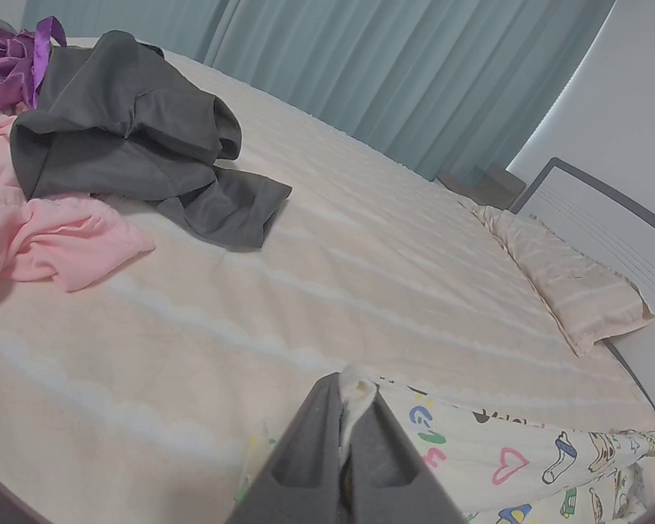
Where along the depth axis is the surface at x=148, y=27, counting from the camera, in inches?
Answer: It's 37.5 in away.
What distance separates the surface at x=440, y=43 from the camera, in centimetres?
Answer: Around 102.9 cm.
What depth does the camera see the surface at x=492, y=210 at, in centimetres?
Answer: About 94.6 cm from the camera.
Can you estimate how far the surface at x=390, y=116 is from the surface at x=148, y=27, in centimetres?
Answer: Looks like 135.5 cm.
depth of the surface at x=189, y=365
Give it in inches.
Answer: Estimated at 6.0 in.
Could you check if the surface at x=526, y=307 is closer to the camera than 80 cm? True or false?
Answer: true
